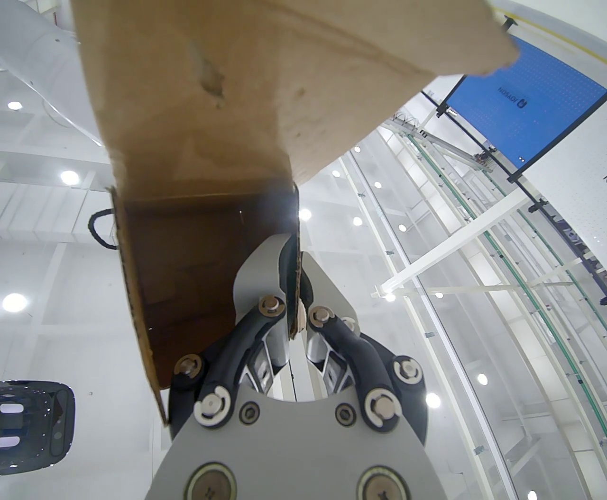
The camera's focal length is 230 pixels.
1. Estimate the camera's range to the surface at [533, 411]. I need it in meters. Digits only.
3.71
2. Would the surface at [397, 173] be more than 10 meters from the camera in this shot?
no
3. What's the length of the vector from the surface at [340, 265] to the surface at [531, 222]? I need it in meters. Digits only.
4.44
